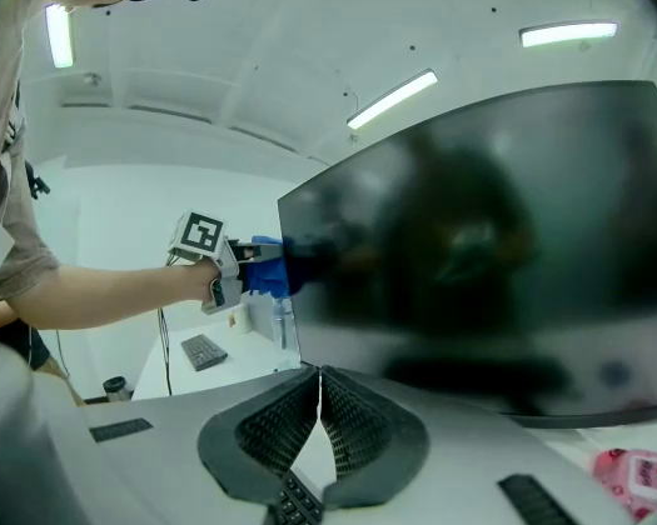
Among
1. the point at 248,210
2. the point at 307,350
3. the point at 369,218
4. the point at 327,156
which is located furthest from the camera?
the point at 327,156

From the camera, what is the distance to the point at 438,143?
0.563 ft

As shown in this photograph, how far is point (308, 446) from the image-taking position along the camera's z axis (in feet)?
0.813

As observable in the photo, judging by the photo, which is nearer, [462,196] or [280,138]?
[462,196]

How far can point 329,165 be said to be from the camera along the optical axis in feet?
11.745

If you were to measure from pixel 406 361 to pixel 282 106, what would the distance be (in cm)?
315.1

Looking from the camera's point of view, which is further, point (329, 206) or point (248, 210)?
point (248, 210)

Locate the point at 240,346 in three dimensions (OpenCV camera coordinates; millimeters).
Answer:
(-417, 402, 801)

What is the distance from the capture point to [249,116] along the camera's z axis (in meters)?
2.261

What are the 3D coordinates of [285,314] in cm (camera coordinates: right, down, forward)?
(-11.1, 13.6, 47.5)

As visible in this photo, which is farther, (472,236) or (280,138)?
(280,138)

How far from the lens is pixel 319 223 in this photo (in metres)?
0.296

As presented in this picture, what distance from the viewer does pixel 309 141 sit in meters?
2.935

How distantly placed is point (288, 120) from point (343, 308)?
10.451ft

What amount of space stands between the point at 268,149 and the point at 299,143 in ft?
2.101

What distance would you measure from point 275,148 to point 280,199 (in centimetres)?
299.6

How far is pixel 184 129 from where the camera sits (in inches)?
69.51

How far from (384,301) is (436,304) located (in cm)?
6.4

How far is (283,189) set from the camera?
103.82 inches

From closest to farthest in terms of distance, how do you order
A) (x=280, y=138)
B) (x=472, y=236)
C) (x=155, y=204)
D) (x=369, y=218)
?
(x=472, y=236) < (x=369, y=218) < (x=155, y=204) < (x=280, y=138)

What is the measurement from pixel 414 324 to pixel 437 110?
3.441 m

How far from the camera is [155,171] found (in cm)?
147.5

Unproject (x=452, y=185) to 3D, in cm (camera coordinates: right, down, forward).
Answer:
(12.8, -8.0, 17.0)
